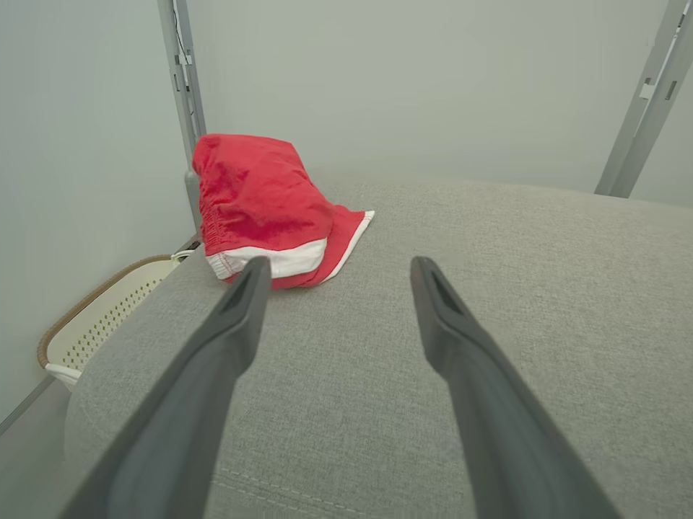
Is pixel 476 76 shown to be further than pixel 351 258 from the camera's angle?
Yes

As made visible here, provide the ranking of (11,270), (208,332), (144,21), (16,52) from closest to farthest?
(208,332)
(16,52)
(11,270)
(144,21)

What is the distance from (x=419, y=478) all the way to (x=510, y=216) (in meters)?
0.32

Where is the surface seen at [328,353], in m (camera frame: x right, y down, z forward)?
(-0.013, 0.070, 0.263)

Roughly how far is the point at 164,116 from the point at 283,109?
0.901 ft

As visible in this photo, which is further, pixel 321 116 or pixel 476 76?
pixel 321 116

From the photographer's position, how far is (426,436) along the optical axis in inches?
8.84

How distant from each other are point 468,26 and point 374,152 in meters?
0.32

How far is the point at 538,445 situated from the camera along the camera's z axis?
5.7 cm

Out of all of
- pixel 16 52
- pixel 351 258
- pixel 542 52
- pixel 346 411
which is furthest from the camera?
pixel 542 52

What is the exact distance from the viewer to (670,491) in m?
0.20

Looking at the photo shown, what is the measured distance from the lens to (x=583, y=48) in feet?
2.18

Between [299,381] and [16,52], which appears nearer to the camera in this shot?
[299,381]

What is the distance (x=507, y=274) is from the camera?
1.091 feet

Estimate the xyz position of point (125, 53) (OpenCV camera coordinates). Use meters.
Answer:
(-0.398, -0.373, 0.589)

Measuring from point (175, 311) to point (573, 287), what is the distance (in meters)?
0.35

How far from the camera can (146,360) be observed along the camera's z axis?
0.853 feet

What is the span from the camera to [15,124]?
1.407 ft

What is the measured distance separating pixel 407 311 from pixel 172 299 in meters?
0.21

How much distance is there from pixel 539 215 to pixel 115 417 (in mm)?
467

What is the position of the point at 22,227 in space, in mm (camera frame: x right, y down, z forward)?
(-466, -46, 463)

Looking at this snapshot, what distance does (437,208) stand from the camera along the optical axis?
43.8 centimetres

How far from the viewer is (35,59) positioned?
0.44 metres
